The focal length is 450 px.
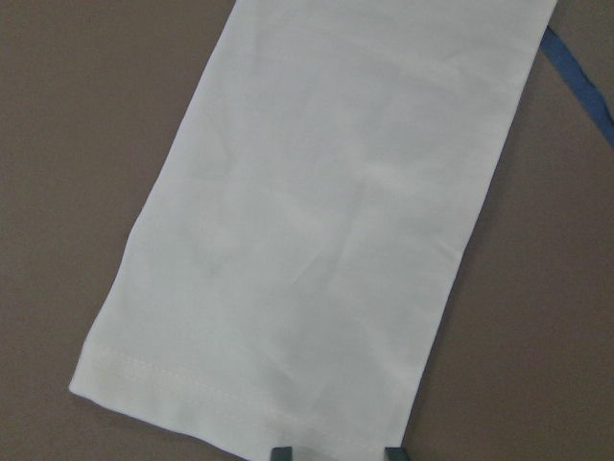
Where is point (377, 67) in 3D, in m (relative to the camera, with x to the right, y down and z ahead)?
(0.030, -0.071, 0.192)

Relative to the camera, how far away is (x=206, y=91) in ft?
0.634

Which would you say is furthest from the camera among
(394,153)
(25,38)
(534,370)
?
(25,38)

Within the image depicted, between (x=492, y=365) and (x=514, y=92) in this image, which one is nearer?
(x=492, y=365)

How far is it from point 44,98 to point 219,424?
0.517 feet

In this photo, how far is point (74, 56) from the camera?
0.201 m

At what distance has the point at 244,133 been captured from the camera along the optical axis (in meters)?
0.188

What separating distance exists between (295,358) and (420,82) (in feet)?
0.409

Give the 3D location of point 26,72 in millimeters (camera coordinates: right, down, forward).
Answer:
(-127, -72, 200)

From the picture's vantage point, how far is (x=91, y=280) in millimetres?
177

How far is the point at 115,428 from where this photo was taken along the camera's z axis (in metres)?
0.164

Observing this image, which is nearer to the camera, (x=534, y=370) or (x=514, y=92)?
(x=534, y=370)

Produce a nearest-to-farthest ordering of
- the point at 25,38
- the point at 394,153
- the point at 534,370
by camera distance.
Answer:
1. the point at 534,370
2. the point at 394,153
3. the point at 25,38

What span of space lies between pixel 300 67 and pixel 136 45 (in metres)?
0.075

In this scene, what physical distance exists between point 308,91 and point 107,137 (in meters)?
0.088

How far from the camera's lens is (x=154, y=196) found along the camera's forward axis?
0.183 m

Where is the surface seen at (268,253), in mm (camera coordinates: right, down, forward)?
(-15, 8, 175)

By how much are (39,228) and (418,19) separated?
184 millimetres

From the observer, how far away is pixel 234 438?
0.161 meters

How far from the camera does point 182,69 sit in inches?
7.74

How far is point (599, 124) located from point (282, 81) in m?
0.132

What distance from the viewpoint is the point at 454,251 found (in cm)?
17.2
